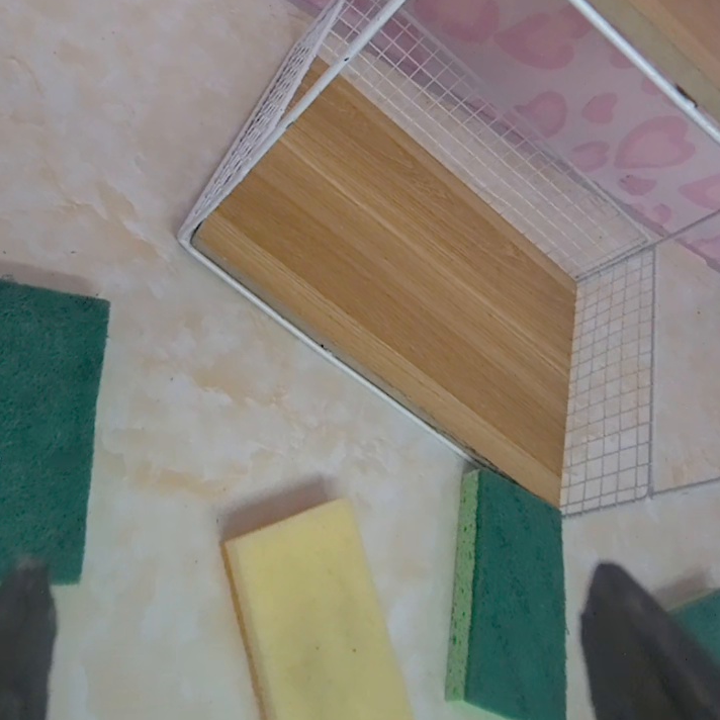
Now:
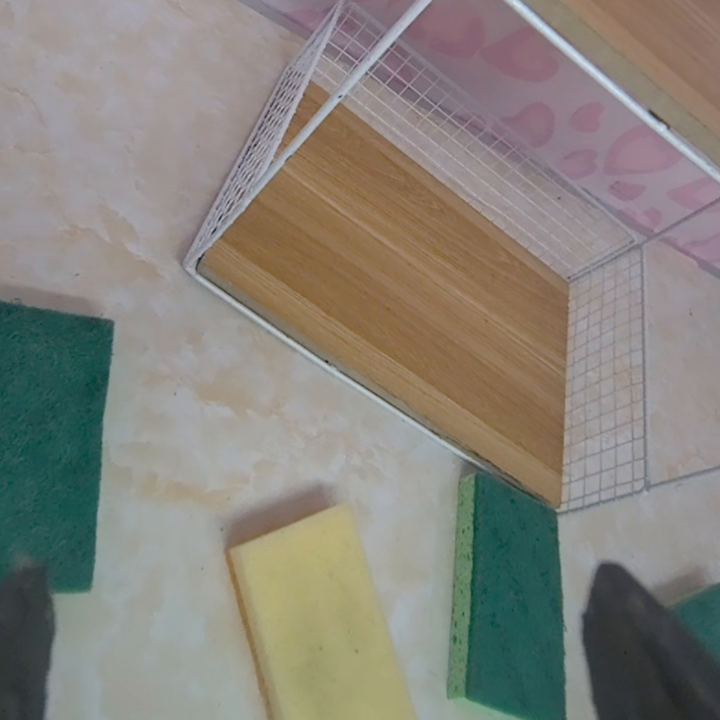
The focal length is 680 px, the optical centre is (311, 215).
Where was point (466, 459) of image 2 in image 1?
[466, 457]
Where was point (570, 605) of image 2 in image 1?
[572, 606]
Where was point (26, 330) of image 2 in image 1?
[18, 308]
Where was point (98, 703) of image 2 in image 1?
[84, 699]
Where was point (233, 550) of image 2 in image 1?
[228, 543]
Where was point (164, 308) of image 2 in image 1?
[162, 290]
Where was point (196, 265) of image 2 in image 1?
[191, 237]
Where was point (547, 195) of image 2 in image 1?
[557, 187]
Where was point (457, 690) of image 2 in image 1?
[456, 692]
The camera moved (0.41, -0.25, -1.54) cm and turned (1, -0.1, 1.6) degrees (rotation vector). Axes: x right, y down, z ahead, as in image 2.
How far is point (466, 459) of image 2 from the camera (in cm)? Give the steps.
In image 1: (466, 457)
Lens distortion: small, but non-square pixels can throw off triangulation
Estimated depth ≈ 45.0 cm
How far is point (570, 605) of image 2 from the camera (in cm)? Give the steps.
In image 1: (572, 606)
Lens distortion: small, but non-square pixels can throw off triangulation
Estimated depth ≈ 44.2 cm
